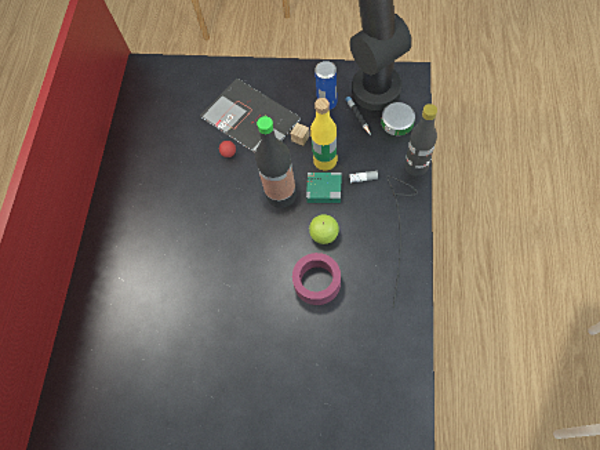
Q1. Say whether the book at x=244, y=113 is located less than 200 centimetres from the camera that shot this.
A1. yes

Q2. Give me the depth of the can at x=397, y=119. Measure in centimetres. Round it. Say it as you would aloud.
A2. one hundred thirty-five centimetres

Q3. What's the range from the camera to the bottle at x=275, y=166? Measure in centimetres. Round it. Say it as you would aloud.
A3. one hundred fourteen centimetres

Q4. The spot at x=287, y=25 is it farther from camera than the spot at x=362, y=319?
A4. yes

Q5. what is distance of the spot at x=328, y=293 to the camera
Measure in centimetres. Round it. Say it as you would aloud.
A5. one hundred sixteen centimetres

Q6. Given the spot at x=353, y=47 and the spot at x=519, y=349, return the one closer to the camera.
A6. the spot at x=353, y=47

